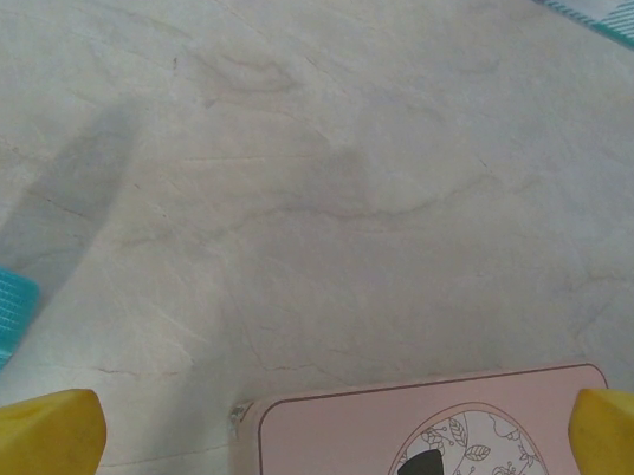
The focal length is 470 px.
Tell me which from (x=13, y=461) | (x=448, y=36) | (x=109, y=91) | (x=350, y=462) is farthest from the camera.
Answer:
(x=448, y=36)

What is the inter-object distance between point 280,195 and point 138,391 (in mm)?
168

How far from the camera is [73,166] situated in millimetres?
316

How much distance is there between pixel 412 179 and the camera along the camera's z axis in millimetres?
410

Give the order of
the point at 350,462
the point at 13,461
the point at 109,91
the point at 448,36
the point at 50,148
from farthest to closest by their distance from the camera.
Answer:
the point at 448,36, the point at 109,91, the point at 50,148, the point at 350,462, the point at 13,461

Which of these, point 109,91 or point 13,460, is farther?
point 109,91

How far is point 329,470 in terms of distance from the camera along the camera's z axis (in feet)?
0.752

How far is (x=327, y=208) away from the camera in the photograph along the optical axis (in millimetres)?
371

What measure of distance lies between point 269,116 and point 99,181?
138mm

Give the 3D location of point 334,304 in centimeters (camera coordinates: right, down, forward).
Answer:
(1.3, 5.0, 34.9)

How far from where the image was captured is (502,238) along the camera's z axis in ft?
1.396

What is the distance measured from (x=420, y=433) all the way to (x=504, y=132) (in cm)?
33.5

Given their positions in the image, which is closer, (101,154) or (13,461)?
(13,461)

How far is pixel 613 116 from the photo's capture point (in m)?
0.544

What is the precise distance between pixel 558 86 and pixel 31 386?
0.575m

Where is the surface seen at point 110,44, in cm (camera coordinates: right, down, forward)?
(-15.4, -14.5, 35.1)

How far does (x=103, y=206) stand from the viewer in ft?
1.030

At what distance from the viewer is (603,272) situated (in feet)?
1.504

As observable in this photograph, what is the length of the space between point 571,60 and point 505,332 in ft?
1.196

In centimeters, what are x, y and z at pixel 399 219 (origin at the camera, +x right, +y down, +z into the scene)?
(7.0, -1.6, 39.2)

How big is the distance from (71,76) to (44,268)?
0.463 feet

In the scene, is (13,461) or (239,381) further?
(239,381)

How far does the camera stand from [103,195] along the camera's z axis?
0.316 metres
